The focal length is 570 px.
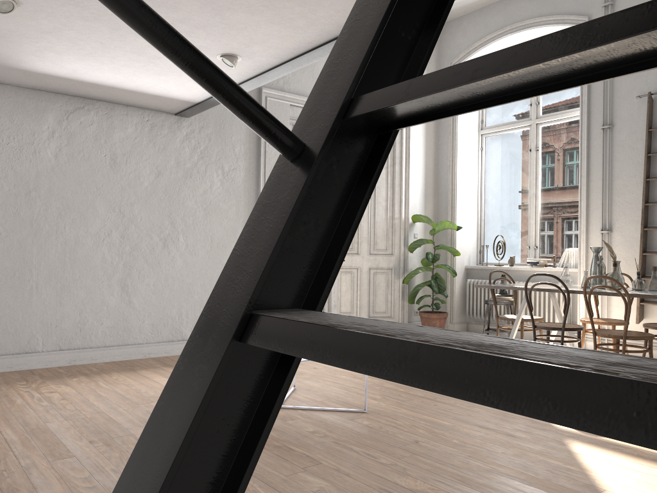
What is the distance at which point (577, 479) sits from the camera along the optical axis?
266 cm

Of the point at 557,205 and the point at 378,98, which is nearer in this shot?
the point at 378,98

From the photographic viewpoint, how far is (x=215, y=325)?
1.74 feet

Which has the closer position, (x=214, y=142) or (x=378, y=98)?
(x=378, y=98)

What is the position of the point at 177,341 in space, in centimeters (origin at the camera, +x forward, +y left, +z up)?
(582, 155, -92)

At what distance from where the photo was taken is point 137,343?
5590 mm

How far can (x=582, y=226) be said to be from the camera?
6.51 metres

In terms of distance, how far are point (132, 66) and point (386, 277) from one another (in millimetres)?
4482

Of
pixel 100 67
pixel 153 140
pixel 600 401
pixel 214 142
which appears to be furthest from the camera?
pixel 214 142

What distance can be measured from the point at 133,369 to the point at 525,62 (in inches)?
203

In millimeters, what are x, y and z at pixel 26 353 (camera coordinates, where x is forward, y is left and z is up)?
(4993, 2649, -894)

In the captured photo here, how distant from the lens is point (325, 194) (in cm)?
59

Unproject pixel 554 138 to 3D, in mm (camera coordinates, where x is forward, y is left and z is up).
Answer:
(7361, -2926, 1462)

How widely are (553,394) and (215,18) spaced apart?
3.60 metres

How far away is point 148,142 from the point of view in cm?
565

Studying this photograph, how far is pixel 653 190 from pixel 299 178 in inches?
251

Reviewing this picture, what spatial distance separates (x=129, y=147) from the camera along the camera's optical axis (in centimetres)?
554

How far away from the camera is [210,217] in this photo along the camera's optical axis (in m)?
6.07

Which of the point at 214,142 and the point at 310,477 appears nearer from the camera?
the point at 310,477

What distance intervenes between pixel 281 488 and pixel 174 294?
3.64 meters

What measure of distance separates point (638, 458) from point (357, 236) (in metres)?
5.04

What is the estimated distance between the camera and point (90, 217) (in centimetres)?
532

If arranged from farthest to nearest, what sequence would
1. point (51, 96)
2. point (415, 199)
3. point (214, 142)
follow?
point (415, 199) > point (214, 142) > point (51, 96)
